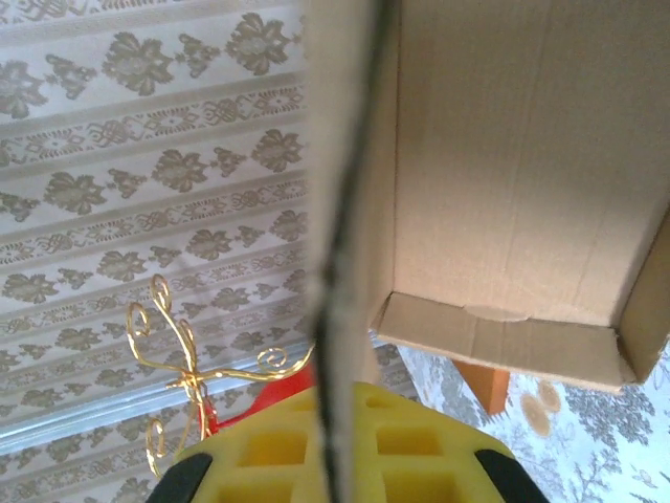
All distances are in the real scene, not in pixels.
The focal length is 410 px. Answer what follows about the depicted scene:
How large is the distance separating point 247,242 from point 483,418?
429 millimetres

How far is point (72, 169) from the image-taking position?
0.51m

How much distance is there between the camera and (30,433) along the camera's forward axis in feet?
2.68

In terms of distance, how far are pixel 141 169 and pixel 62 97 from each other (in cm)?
11.5

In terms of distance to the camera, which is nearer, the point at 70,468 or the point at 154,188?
the point at 154,188

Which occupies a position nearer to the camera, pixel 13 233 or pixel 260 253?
pixel 13 233

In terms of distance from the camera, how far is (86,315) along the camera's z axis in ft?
2.22

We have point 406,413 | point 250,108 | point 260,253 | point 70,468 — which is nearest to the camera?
point 406,413

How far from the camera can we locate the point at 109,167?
51.7 centimetres

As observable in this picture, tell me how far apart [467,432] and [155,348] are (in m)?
0.82

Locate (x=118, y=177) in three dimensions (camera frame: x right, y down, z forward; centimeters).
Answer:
(-28.7, -9.6, 53.0)

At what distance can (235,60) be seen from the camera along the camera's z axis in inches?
18.56

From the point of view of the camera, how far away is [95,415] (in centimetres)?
83.7

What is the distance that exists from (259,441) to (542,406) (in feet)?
1.21

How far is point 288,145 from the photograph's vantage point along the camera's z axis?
0.57m

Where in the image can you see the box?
[513, 157]

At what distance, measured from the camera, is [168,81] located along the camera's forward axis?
467 mm

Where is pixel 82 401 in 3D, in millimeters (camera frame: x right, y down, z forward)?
(-525, 309, 829)
